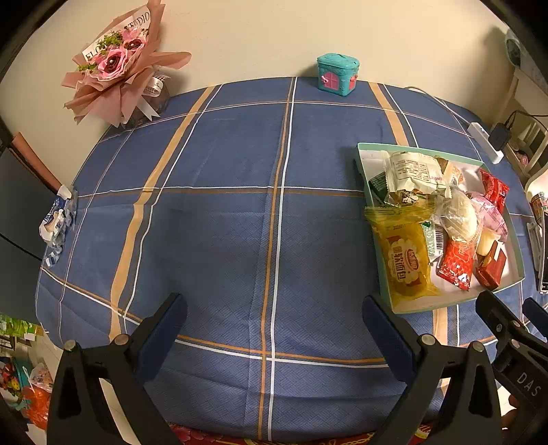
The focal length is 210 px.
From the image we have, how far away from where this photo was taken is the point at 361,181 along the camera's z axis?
0.889 ft

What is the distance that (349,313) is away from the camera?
0.202 meters

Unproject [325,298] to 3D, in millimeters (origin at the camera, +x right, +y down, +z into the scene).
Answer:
(56, 68, 212)

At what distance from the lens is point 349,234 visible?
0.241 m

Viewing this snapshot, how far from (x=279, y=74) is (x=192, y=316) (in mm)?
575

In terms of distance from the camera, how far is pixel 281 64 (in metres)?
0.411

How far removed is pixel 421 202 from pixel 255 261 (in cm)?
20.6

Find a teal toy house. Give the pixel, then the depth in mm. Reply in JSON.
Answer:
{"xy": [337, 74], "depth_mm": 330}

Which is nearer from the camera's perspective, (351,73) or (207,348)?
(207,348)

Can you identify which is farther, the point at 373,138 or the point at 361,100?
the point at 361,100

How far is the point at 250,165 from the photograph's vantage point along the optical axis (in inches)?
12.08

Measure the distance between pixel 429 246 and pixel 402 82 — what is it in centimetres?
50.4

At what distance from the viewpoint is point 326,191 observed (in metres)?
0.271

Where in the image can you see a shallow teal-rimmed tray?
(361, 161)

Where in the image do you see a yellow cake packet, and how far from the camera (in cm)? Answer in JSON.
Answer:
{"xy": [406, 264], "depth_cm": 16.2}

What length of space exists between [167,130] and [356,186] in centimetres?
41.7

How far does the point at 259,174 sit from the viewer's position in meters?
0.297

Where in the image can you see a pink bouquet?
[120, 68]

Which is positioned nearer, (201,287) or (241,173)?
(201,287)

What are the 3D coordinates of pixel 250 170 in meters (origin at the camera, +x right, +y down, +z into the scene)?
(-0.034, -0.096, 0.303)

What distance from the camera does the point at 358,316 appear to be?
199 mm

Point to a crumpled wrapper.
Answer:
(57,219)
